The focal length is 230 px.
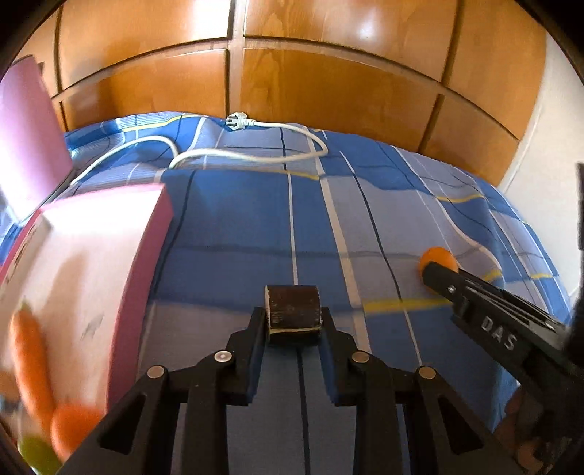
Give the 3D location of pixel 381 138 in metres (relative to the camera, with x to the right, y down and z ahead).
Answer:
(0.177, -0.224, 0.366)

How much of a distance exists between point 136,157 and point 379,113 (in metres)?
0.401

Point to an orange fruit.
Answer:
(71,429)

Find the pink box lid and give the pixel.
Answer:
[26,139]

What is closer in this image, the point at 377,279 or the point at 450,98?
the point at 377,279

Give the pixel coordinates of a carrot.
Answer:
[29,358]

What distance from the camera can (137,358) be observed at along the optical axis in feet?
0.315

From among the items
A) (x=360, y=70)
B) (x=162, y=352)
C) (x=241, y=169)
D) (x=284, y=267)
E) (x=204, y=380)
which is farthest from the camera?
(x=360, y=70)

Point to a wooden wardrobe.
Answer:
(292, 54)

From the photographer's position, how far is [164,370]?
0.209ft

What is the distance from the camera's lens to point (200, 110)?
300mm

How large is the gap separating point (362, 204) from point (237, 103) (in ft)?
0.886

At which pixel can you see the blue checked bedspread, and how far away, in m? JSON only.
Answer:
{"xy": [329, 219], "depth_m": 0.196}

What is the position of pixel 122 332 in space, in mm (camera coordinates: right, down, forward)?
(-82, 38, 82)

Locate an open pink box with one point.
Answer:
[91, 263]

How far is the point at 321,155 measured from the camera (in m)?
0.256

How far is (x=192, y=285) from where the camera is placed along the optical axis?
136mm

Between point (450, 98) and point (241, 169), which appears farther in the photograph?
point (450, 98)

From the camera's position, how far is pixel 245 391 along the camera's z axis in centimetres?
6.3

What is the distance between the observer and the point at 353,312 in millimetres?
140

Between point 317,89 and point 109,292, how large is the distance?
1.263 feet

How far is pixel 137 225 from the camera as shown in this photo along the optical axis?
0.506ft

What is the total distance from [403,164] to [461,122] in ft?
0.806
